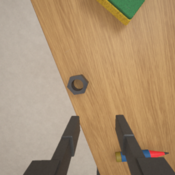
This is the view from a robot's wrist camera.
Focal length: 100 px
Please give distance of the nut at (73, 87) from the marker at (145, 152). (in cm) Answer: 20.0
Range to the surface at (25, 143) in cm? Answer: 146.6
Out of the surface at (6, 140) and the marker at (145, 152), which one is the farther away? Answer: surface at (6, 140)
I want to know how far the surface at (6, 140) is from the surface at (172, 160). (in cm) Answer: 190.9
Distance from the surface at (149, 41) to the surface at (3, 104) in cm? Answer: 167.7
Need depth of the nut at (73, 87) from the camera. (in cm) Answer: 18.0
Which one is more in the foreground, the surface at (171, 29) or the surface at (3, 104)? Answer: surface at (171, 29)
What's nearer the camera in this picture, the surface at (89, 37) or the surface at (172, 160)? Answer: surface at (89, 37)
